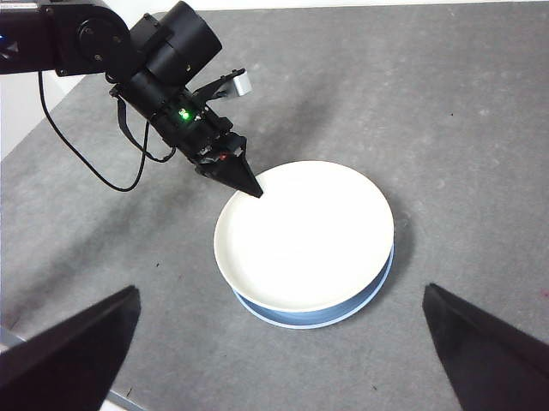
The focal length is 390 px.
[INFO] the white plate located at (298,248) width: 20 cm.
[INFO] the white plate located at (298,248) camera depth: 45 cm.
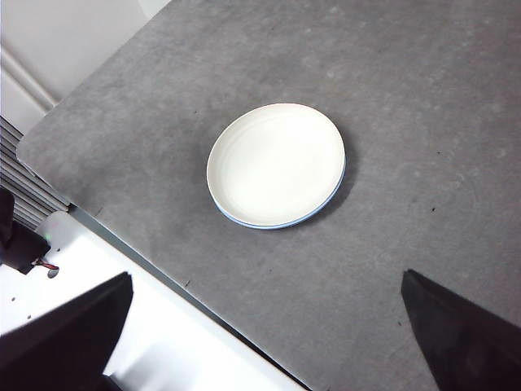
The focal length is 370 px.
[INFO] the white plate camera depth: 54 cm.
